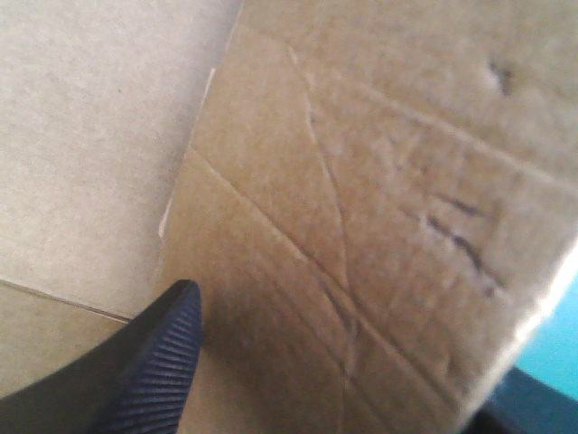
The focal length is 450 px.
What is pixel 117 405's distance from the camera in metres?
0.068

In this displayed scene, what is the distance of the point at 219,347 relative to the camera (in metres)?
0.116

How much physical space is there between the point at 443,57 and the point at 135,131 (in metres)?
0.119

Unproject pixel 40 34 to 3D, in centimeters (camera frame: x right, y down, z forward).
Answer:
(-8.4, -5.5, 15.3)

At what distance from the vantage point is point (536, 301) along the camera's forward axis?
0.208ft

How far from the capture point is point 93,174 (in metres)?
0.169

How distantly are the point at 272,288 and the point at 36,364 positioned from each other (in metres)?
0.149

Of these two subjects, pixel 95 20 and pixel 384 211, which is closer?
pixel 384 211

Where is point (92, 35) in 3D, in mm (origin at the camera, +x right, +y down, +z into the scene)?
(-67, -55, 153)

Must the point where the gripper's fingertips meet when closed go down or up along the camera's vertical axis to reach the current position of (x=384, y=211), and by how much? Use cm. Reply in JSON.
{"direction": "up", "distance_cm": 2.9}

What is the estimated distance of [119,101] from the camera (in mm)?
160

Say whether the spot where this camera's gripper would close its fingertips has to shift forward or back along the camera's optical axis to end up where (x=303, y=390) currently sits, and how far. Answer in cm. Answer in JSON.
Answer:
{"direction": "back", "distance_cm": 3.0}

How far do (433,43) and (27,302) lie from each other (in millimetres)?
183

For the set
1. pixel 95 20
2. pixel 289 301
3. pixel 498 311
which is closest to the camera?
pixel 498 311

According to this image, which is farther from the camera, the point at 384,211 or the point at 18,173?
the point at 18,173

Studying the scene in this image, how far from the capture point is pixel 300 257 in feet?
0.321

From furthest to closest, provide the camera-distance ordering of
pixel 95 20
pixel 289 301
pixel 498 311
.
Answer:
pixel 95 20, pixel 289 301, pixel 498 311

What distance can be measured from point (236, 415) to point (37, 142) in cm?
12.1

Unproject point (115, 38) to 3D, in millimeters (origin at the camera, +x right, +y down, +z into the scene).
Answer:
(-59, -54, 154)

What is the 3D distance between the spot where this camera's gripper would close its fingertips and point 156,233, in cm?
7.8

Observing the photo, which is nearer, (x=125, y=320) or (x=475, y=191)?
(x=475, y=191)

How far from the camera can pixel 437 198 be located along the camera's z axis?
77mm

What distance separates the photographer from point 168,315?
0.097 metres

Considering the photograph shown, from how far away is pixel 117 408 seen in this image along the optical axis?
2.67 inches

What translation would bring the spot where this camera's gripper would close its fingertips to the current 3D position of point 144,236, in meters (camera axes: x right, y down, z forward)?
(-0.058, -0.016, 0.055)

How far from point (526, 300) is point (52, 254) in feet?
0.563
